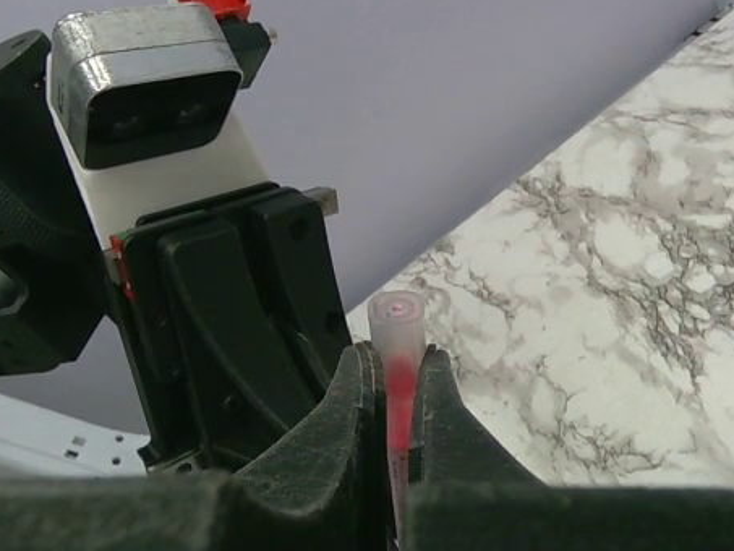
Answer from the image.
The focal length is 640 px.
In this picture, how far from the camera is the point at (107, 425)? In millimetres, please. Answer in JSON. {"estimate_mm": 783}
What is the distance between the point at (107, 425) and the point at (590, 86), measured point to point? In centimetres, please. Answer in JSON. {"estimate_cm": 72.7}
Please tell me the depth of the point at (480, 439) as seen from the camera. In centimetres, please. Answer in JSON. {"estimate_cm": 8.9}
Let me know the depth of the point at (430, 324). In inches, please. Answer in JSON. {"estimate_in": 26.3}
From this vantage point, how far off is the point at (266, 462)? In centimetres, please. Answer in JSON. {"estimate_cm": 8.5}
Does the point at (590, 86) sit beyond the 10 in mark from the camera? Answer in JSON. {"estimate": true}
